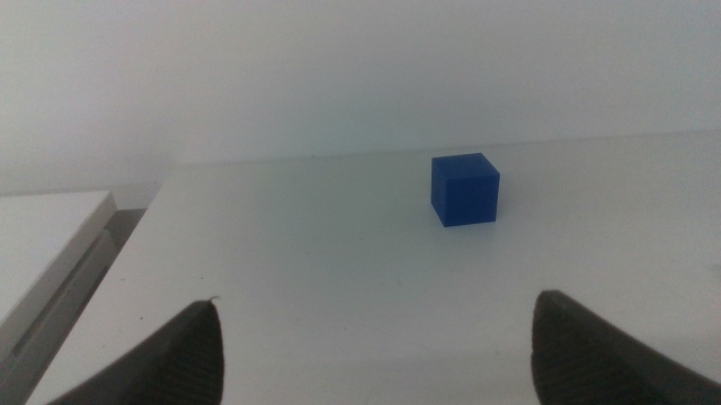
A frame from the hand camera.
State the lateral offset of the blue cube seen at (464, 174) with respect to the gripper tips. Use cm. right 8.9 cm
Guess how far the blue cube seen at (464, 174) is from the lens. Use cm. 45.4 cm
